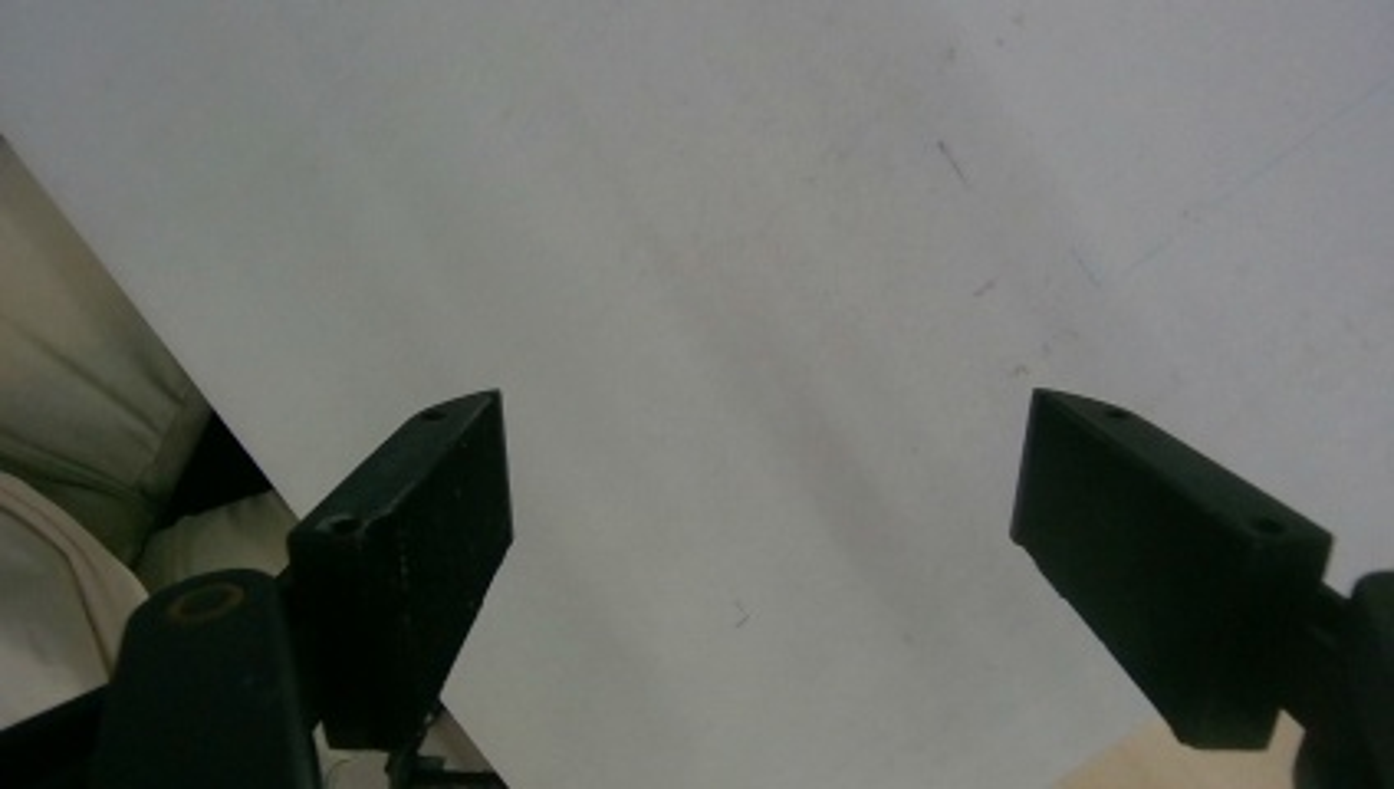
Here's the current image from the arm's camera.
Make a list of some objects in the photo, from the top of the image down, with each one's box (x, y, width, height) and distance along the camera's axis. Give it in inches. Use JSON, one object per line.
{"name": "beige fabric", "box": [0, 138, 207, 424], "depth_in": 14.4}
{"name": "beige fabric", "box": [0, 473, 145, 254], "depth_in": 12.4}
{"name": "beige fabric", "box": [135, 493, 161, 99], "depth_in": 14.8}

